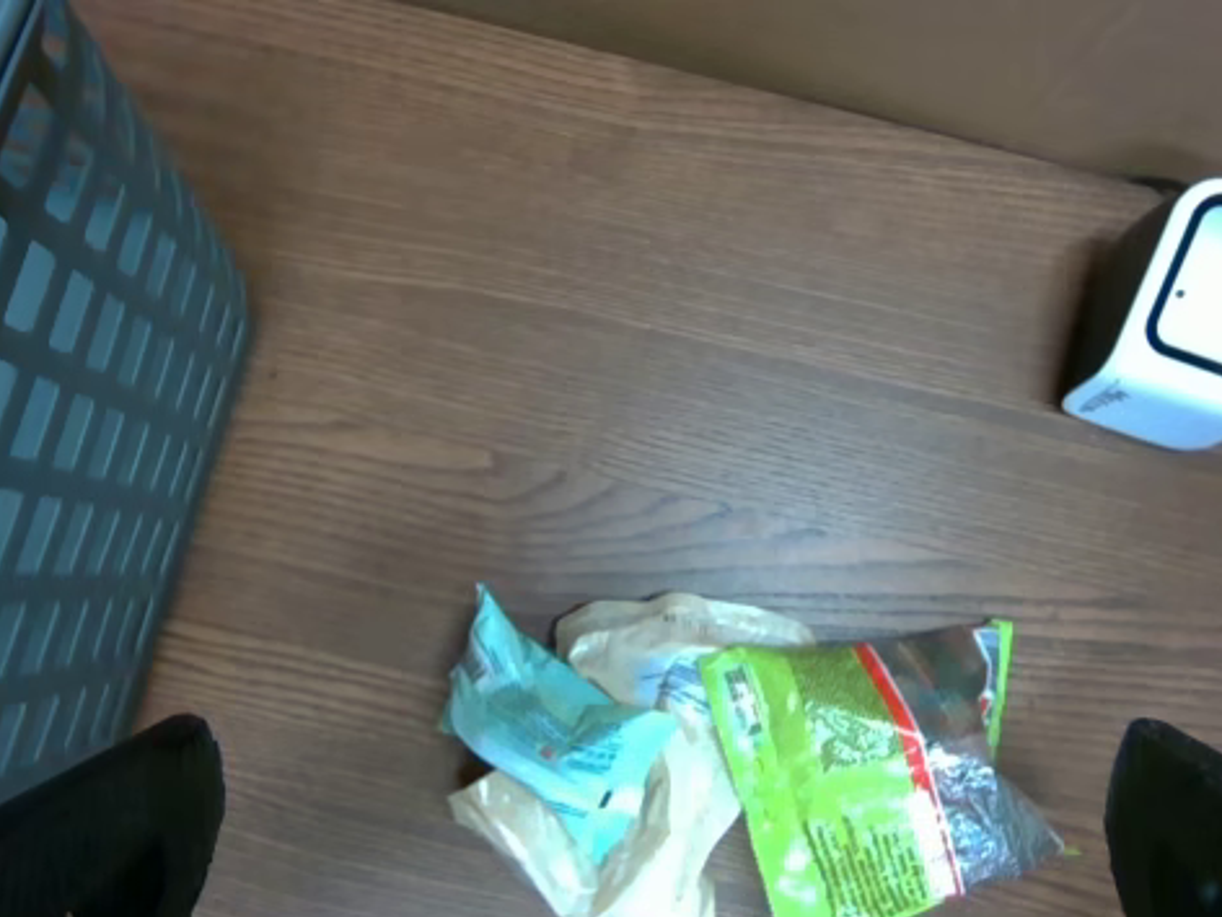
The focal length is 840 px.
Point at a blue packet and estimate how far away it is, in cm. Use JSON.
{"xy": [532, 716], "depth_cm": 38.0}
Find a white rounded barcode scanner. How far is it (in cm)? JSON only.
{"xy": [1215, 273], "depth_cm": 42.5}
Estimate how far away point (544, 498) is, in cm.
46.1
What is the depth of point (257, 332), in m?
0.46
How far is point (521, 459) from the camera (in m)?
0.46
